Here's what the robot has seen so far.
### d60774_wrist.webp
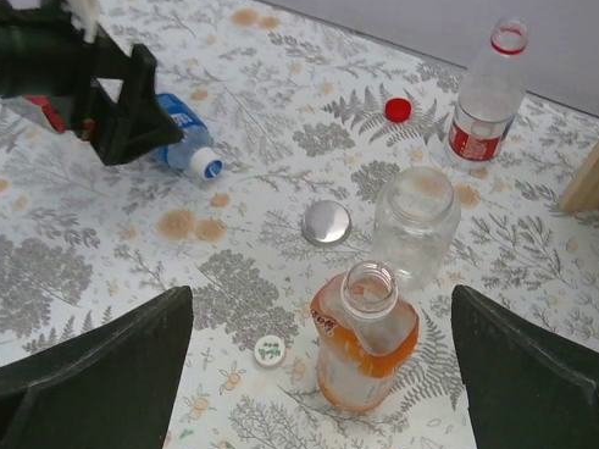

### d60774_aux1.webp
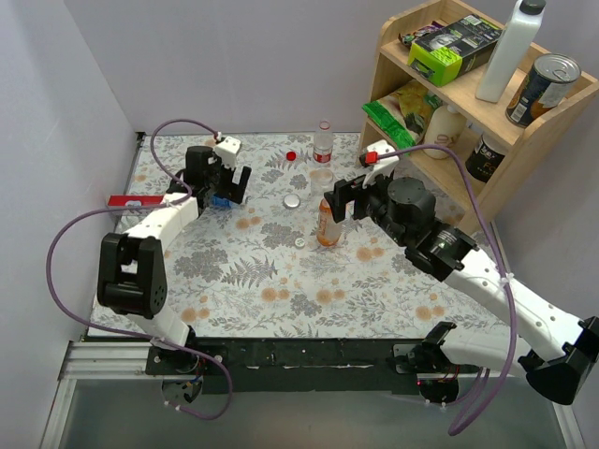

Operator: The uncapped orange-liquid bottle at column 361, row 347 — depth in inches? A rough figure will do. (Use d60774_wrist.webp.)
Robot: 11 inches
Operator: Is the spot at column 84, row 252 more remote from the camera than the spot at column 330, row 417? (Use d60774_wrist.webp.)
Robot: Yes
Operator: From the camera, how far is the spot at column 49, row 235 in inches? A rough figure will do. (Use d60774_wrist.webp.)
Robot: 21 inches
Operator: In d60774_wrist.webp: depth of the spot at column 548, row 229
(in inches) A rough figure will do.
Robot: 19 inches
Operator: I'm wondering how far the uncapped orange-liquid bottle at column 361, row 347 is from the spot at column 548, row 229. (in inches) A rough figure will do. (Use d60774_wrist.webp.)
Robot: 13 inches
